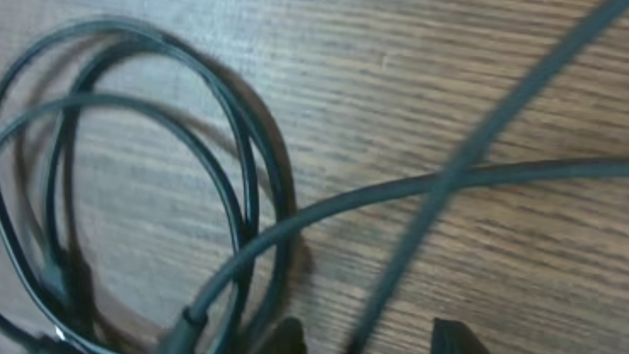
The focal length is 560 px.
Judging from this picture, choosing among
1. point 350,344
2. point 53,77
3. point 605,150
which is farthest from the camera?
point 53,77

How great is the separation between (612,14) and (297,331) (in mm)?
95

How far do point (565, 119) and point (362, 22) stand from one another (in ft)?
0.176

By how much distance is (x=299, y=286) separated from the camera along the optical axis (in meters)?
0.145

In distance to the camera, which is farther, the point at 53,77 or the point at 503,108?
the point at 53,77

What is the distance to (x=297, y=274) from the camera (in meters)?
0.145

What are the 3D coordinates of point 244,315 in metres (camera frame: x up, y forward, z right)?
(-0.036, 0.151, -0.018)

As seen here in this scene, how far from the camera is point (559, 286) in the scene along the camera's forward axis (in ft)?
0.400

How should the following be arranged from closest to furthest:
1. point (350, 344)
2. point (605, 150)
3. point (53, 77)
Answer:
point (605, 150) → point (350, 344) → point (53, 77)

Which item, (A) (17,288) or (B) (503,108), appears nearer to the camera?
(B) (503,108)

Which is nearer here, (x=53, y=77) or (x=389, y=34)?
(x=389, y=34)

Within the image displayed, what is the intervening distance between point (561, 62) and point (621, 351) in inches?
2.61

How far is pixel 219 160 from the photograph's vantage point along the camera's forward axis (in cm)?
15.1

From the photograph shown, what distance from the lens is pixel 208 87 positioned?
0.490ft

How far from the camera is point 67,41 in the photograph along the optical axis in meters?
0.167

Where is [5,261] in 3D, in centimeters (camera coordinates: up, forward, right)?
(-2.5, 18.0, -9.3)

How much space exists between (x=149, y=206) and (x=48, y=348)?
5.2 centimetres

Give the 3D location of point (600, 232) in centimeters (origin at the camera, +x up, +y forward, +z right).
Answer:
(-1.3, 11.8, 6.4)

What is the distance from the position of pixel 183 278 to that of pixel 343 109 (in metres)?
0.065

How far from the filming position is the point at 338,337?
0.467 feet

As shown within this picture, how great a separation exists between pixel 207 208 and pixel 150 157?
0.022m

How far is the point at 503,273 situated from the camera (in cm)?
12.6

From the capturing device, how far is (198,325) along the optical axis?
145mm
